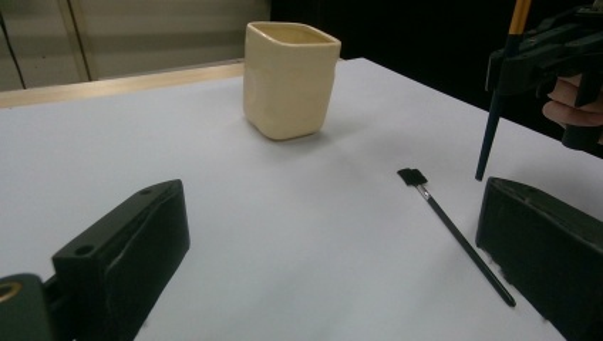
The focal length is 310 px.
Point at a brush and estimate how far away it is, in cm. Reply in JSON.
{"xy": [411, 175], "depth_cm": 33.7}
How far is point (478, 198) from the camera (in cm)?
32.8
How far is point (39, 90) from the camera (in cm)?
40.4
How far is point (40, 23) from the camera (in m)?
1.074
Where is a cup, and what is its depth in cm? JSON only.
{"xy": [292, 53], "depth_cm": 28.9}
